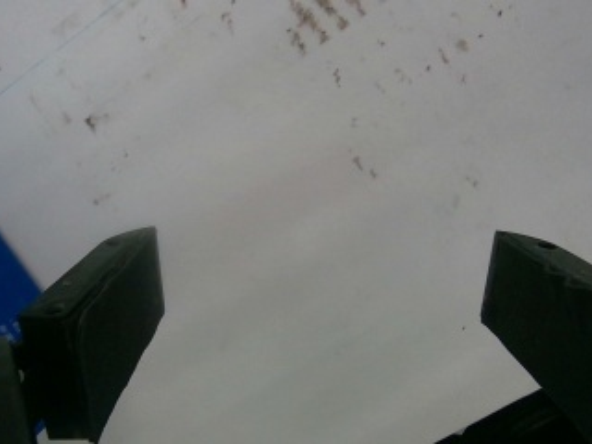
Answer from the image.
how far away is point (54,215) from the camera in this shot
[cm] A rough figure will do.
22
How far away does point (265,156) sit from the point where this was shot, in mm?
212
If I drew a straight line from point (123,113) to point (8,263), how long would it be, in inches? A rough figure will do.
4
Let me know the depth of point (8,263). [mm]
216
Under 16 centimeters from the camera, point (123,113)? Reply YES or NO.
NO.
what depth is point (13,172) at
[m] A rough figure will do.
0.22
